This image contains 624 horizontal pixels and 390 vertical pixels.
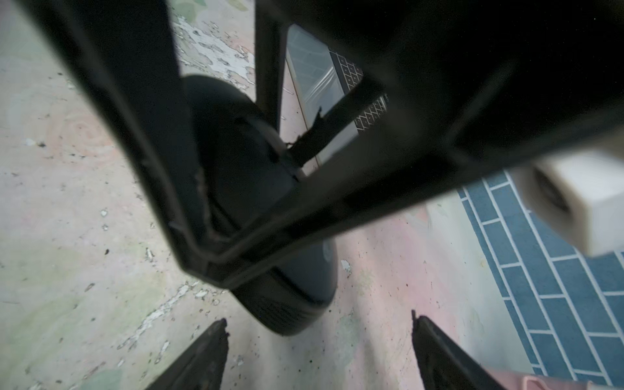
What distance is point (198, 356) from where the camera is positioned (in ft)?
0.236

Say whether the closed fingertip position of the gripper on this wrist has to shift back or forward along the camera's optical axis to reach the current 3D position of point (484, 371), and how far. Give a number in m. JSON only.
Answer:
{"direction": "back", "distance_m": 0.031}

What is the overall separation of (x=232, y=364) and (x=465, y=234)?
0.481 metres

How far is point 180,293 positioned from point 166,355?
0.108 feet

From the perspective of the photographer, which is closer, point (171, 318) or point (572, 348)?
point (171, 318)

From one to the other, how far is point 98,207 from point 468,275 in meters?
0.511

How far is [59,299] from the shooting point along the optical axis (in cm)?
11.7

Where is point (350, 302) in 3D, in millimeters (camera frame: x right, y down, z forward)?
(37, 97, 227)

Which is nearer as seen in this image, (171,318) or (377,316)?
(171,318)

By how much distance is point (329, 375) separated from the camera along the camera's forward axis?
7.39 inches

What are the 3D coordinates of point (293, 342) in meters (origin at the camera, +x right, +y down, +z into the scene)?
(-0.017, 0.107, 0.180)

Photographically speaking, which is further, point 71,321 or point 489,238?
point 489,238

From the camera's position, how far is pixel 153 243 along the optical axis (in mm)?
148

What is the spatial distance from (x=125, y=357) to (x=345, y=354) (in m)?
0.164

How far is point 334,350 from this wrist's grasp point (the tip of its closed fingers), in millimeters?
128

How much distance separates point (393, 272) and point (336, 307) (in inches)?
4.16

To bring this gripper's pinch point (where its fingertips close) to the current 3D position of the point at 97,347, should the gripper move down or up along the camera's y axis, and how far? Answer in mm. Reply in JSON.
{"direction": "down", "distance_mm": 23}

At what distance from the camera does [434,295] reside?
31.8cm

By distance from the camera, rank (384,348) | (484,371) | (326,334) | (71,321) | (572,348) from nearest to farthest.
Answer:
1. (484,371)
2. (71,321)
3. (326,334)
4. (384,348)
5. (572,348)

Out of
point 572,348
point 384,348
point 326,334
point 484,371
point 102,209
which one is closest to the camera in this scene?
point 484,371

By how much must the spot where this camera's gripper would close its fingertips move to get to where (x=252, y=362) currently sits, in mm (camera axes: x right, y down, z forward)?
(-46, 57, 63)

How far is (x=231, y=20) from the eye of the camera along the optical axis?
0.264m

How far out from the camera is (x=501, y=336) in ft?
1.317

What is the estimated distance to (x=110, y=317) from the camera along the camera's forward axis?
12.5 cm

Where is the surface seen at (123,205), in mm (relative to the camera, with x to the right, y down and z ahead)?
(-127, 2, 146)

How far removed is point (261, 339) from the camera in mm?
166

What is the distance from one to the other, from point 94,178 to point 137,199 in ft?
0.084
